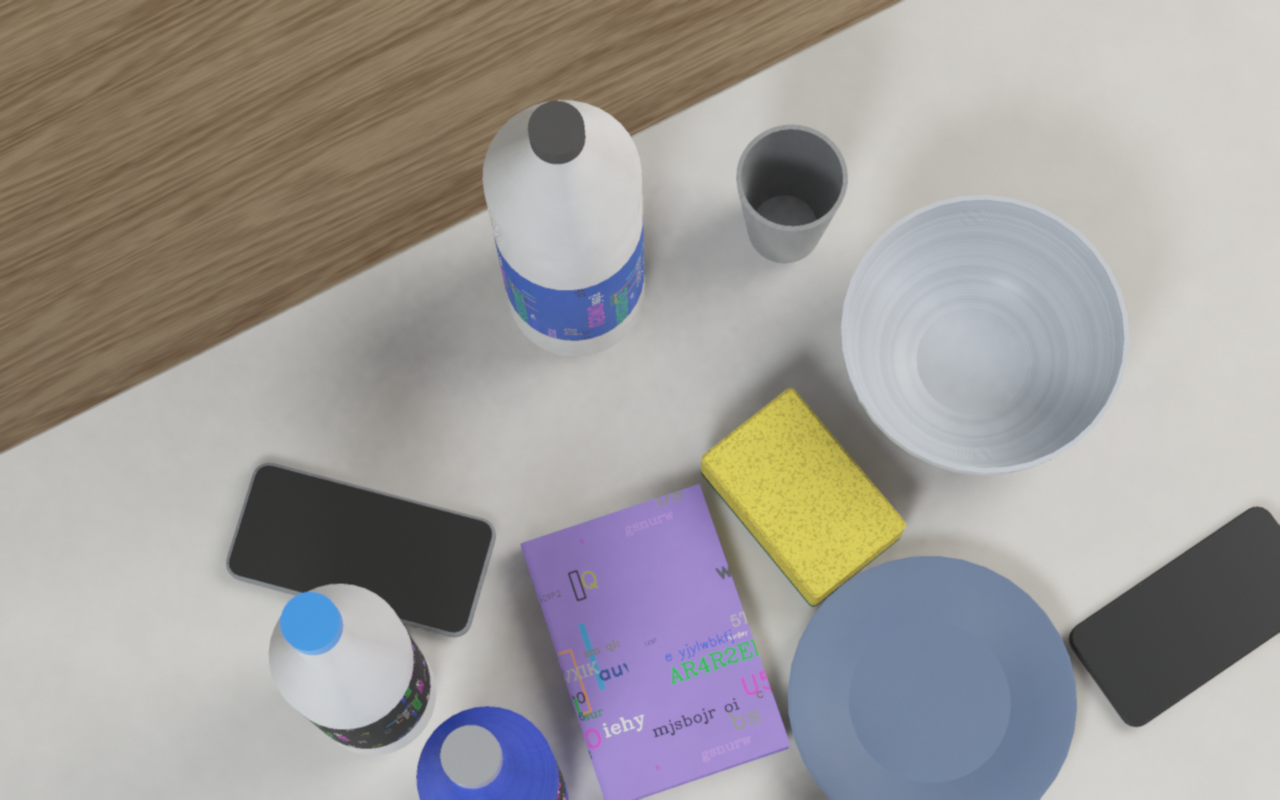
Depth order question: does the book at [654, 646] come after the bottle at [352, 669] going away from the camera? Yes
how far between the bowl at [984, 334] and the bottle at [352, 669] 1.6 ft
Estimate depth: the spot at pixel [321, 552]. 5.3 ft
